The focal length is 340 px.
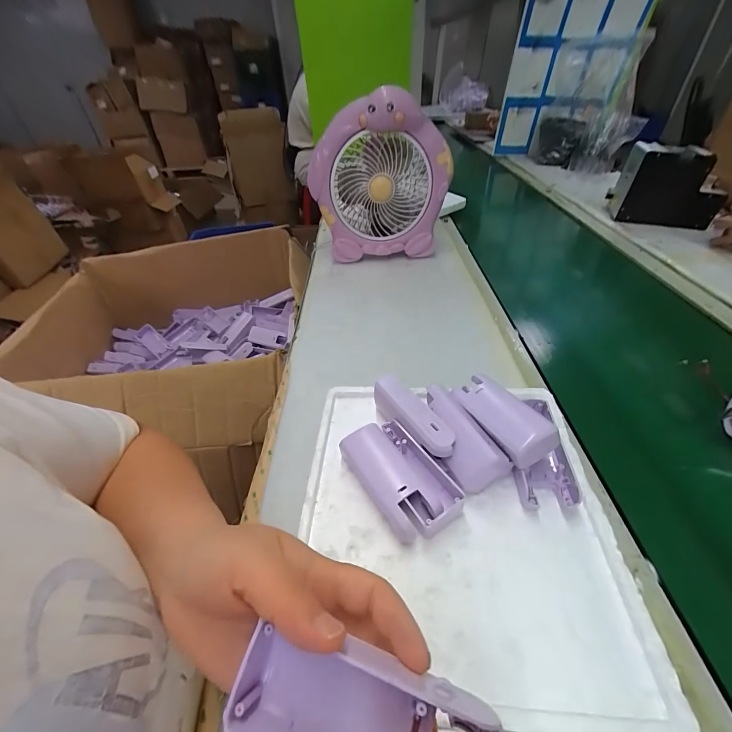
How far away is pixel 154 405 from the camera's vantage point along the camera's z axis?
499mm

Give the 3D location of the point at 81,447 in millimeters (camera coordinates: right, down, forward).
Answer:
(-210, 60, 252)

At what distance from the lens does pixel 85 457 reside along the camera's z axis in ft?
0.83

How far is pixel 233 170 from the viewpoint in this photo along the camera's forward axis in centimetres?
242.5

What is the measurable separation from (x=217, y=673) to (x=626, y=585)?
273 millimetres

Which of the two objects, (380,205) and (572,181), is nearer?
(380,205)

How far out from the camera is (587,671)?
0.22m

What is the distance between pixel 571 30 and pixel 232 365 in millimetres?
1604

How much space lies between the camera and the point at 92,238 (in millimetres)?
2106

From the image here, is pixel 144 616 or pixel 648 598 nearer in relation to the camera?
pixel 144 616

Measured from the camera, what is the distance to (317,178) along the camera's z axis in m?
0.67

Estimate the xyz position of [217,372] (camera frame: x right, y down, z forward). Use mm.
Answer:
(-218, 10, 501)

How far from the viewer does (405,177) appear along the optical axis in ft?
2.15

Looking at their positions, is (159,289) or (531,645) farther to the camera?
(159,289)

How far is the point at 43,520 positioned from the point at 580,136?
5.251 feet

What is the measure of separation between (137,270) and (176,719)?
3.310 ft

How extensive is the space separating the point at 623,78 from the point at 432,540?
63.68 inches

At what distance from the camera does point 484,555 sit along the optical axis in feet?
0.90

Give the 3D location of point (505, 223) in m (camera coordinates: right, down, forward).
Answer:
(0.581, -0.591, 1.425)

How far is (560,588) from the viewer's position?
0.826 feet

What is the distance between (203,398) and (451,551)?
400 mm

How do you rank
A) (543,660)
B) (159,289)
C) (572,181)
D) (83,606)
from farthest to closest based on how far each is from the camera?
1. (572,181)
2. (159,289)
3. (543,660)
4. (83,606)

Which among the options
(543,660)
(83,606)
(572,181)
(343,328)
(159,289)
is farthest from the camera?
(572,181)
